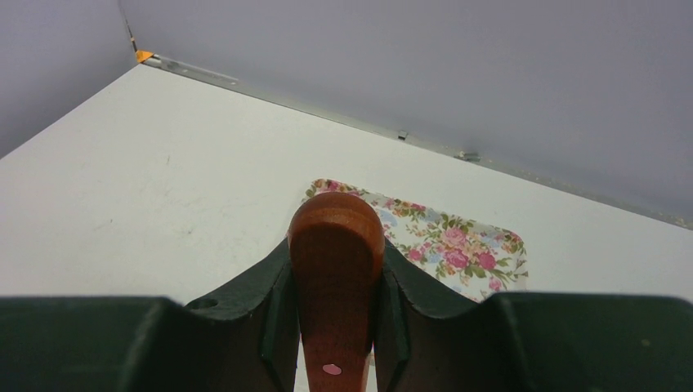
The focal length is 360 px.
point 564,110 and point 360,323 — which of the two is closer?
point 360,323

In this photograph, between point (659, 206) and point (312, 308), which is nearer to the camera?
point (312, 308)

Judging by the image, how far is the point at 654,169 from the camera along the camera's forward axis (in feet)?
1.734

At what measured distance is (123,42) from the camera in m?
0.650

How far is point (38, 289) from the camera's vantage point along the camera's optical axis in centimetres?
36.0

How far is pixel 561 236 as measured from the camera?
19.51 inches

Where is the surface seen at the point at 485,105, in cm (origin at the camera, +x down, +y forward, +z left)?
(-13.8, 54.3, -21.7)

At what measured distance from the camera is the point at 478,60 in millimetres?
497

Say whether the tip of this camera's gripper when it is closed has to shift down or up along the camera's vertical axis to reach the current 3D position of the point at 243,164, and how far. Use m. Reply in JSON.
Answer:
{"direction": "up", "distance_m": 0.063}

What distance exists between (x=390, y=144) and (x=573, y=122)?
0.271 m

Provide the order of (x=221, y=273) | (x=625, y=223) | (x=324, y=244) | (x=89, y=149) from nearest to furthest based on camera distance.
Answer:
(x=324, y=244)
(x=221, y=273)
(x=89, y=149)
(x=625, y=223)

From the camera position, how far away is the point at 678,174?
52.2 cm

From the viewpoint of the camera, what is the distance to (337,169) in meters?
0.523

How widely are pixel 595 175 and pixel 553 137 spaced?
10.4 centimetres

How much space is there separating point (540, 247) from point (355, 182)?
0.267 metres

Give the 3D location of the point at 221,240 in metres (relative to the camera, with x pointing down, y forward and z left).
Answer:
(0.054, 0.423, 0.147)

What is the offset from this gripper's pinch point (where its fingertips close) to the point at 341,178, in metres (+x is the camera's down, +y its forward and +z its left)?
(-0.043, 0.363, 0.001)

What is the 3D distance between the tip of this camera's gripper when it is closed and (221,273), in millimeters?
289

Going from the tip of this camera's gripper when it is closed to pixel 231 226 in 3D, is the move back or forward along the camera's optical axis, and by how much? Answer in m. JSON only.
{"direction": "forward", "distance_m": 0.288}

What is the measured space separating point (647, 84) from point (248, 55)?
1.923 feet

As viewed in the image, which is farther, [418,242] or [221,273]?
[418,242]

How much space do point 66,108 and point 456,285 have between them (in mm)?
657

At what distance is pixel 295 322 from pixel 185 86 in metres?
0.611

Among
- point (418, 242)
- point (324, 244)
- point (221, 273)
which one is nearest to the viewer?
point (324, 244)

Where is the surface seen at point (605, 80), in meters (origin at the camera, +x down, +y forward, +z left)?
(-0.153, 0.464, -0.346)

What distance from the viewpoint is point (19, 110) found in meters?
0.510

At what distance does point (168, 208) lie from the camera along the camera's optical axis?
17.43 inches
